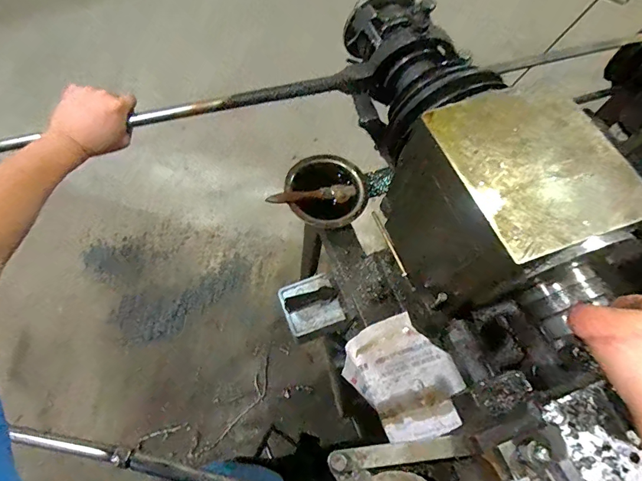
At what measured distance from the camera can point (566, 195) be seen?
0.38 meters

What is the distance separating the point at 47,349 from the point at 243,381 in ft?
2.15

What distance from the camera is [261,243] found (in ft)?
4.77

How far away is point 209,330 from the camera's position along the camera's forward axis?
1.31 meters

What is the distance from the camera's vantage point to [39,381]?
3.869ft

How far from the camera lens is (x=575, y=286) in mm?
384

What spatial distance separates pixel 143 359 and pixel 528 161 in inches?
48.32

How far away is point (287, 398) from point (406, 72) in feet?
3.41

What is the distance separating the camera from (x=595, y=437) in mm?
382

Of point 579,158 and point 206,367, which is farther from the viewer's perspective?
point 206,367

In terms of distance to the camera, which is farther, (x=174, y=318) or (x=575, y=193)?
(x=174, y=318)

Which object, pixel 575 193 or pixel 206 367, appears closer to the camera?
pixel 575 193

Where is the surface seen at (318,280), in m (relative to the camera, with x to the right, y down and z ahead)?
(-0.007, 0.070, 0.686)

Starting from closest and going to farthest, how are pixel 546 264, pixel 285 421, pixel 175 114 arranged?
pixel 546 264 < pixel 175 114 < pixel 285 421

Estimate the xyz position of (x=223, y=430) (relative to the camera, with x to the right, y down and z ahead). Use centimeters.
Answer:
(-29.8, 57.7, 117.4)

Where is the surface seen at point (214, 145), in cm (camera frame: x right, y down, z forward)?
(-44.7, -39.6, 160.6)

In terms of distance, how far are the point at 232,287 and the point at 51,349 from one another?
0.62m

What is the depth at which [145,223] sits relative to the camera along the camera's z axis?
1.45m

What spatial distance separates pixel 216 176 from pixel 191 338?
65.3 cm

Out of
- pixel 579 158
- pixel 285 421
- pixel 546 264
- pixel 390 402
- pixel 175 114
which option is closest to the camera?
pixel 546 264

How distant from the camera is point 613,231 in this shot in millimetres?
361

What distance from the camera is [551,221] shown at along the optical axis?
36.3 centimetres

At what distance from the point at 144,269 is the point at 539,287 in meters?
1.32
